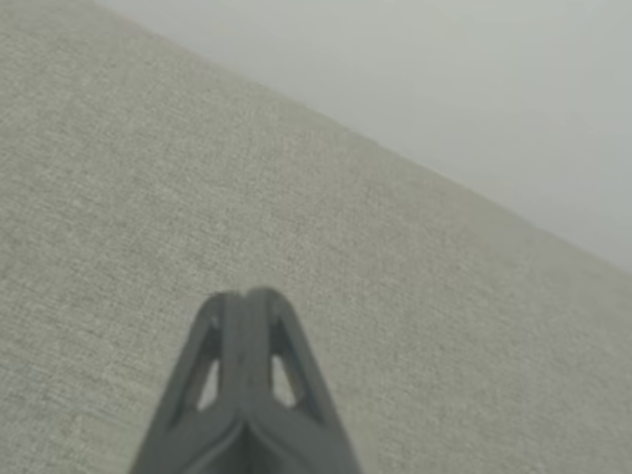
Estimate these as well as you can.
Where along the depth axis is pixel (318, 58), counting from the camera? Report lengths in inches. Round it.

About 26 inches.

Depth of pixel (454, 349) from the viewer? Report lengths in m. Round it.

Somewhere near 0.32 meters.

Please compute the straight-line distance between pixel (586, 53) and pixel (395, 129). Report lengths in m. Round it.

Around 0.17 meters.

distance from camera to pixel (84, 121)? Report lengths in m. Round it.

0.33 meters from the camera.

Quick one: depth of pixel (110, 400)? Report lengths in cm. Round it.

Roughly 22 centimeters from the viewpoint.

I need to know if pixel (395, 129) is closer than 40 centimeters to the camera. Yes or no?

No

